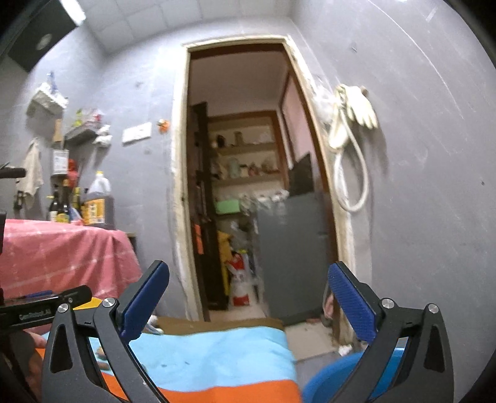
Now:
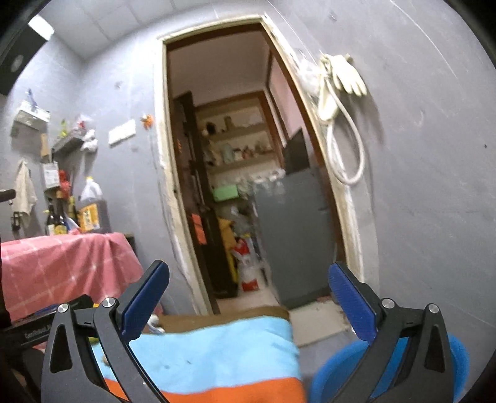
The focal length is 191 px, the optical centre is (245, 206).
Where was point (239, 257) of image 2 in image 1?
[233, 271]
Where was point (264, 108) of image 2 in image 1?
[275, 129]
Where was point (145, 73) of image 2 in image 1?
[167, 78]
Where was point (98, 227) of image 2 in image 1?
[102, 222]
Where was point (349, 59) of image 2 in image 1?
[364, 92]
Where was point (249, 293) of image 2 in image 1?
[239, 307]
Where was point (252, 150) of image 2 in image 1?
[258, 168]
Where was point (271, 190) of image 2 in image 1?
[273, 210]
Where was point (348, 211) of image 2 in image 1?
[347, 237]
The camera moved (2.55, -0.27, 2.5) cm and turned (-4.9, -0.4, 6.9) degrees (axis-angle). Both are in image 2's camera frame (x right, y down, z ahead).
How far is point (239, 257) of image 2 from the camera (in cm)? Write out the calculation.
Match in image 1: (233, 271)
Lens distortion: small
With the camera's turn undone = (233, 271) rotated by (4.9, 0.4, -6.9) degrees = (241, 254)
Parallax in y = 254 − 257 = -3 px, too small to triangulate
Estimated depth ≈ 162.4 cm
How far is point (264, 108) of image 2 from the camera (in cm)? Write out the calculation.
Match in image 1: (275, 129)
Lens distortion: too large to triangulate
Estimated depth ≈ 199.2 cm
